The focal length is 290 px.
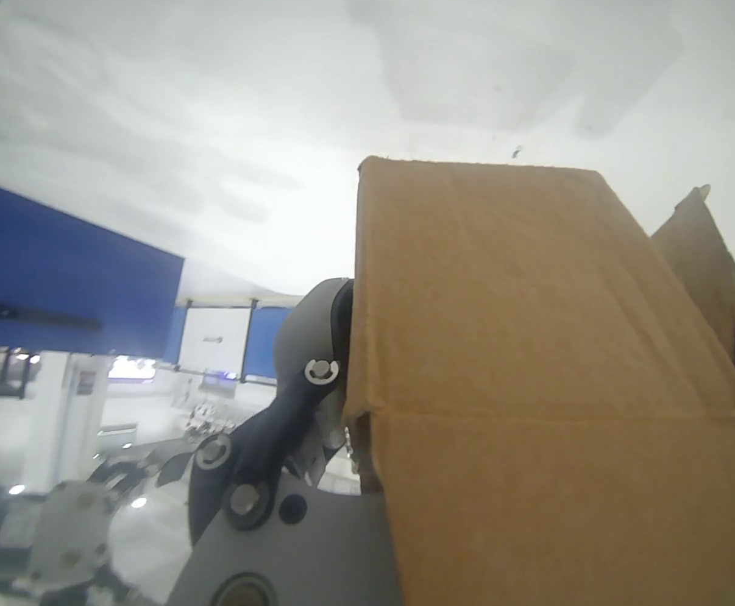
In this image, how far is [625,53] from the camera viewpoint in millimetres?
128

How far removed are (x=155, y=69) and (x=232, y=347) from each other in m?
4.274

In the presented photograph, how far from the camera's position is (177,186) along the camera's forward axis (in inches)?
11.00

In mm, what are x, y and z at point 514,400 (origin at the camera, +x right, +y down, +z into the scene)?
(31, 20, 61)

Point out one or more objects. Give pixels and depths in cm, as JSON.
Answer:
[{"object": "carton", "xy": [528, 365], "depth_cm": 6.5}]

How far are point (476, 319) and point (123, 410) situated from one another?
721.6 cm

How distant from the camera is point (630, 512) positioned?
50mm

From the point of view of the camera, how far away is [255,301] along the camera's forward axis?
4084 mm

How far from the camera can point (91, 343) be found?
18.12 inches

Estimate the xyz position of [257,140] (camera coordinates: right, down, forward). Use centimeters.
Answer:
(-8.1, -12.0, 21.2)

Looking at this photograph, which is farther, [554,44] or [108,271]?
[108,271]

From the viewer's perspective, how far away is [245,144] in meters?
0.216

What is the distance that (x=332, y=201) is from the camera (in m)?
0.287

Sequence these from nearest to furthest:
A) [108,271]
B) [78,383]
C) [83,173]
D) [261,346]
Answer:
[83,173] < [108,271] < [261,346] < [78,383]

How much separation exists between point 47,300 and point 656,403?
635 mm

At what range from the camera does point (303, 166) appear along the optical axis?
23.8 cm

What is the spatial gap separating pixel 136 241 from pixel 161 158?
1.115 ft

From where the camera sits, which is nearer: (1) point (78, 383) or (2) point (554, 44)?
(2) point (554, 44)
